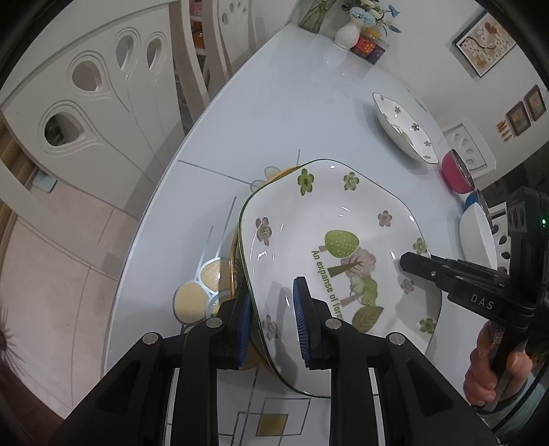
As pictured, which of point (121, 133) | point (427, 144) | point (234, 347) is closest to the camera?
point (234, 347)

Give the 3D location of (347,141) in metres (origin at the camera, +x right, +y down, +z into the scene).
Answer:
(0.108, -0.132, 0.275)

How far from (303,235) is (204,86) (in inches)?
14.13

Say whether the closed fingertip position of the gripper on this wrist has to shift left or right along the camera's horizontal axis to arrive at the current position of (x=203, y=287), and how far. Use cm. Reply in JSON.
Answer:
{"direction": "left", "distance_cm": 5.1}

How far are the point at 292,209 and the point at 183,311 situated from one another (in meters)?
0.113

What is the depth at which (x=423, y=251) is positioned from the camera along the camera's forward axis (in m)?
0.165

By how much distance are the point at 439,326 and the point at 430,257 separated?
16.5 cm

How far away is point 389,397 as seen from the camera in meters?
0.047

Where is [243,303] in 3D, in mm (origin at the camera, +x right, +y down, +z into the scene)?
(-14, 33, 97)

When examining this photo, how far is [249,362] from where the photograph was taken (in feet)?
0.435

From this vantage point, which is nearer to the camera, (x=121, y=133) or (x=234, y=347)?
(x=234, y=347)

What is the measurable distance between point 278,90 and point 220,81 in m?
0.253

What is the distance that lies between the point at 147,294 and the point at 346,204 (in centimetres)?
18.4

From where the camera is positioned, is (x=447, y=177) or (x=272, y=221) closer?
(x=272, y=221)

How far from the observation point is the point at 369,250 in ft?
0.583

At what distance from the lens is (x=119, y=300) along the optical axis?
124mm

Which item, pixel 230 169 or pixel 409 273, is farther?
pixel 230 169

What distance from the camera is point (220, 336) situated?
7.5cm

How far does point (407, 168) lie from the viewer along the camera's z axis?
1.044 feet

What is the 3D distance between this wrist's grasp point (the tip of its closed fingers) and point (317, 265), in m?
0.049

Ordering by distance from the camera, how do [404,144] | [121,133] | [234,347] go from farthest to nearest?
[404,144], [121,133], [234,347]

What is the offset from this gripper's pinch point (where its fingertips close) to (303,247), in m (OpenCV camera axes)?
(0.024, -0.023, 0.034)

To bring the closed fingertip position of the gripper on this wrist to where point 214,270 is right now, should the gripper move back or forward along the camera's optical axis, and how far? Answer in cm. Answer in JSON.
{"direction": "forward", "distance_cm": 2.3}

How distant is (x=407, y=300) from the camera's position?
0.158 meters

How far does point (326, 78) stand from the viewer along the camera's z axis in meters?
0.363

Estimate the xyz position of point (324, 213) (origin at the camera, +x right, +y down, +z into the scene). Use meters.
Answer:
(0.044, -0.017, 0.179)

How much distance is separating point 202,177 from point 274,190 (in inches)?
3.16
